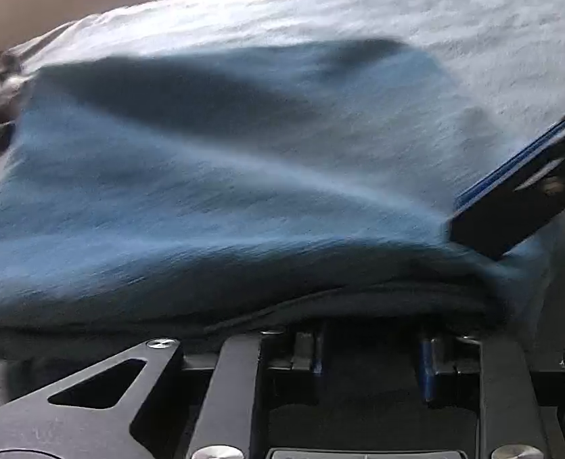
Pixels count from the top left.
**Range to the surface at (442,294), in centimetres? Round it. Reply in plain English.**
The camera sees the surface at (442,294) at a depth of 11 cm.

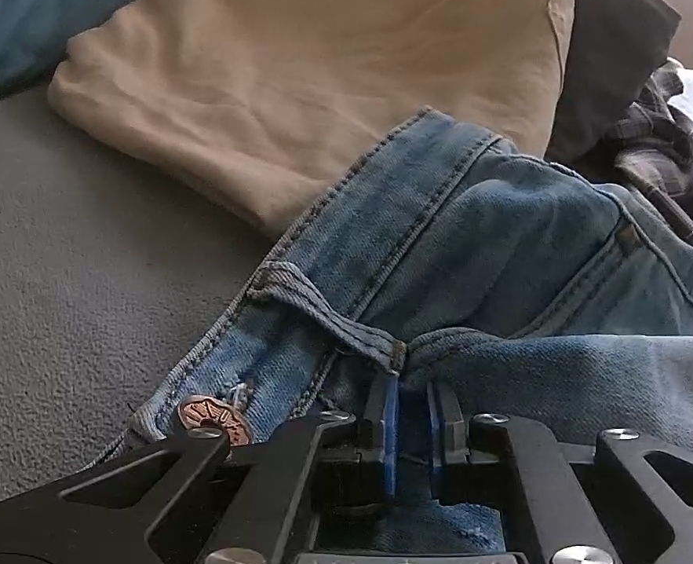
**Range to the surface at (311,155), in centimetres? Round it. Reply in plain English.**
The camera sees the surface at (311,155) at a depth of 23 cm.

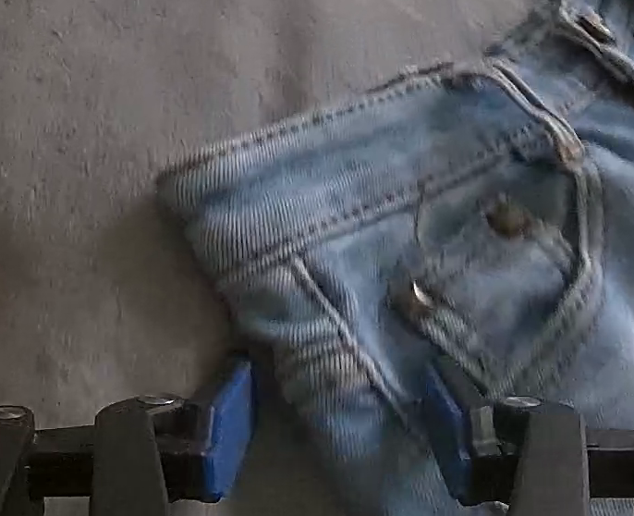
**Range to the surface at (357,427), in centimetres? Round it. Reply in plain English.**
The camera sees the surface at (357,427) at a depth of 15 cm.

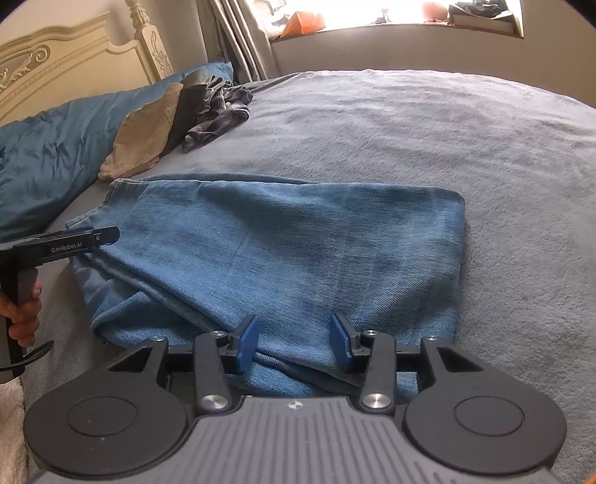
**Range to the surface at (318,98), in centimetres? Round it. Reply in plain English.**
The camera sees the surface at (318,98) at a depth of 50 cm.

